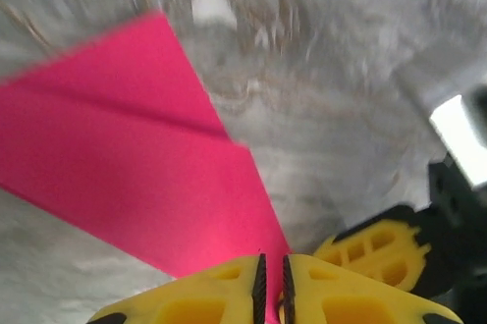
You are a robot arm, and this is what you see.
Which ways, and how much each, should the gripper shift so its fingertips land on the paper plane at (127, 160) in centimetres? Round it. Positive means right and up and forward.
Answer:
(-5, +1, +4)
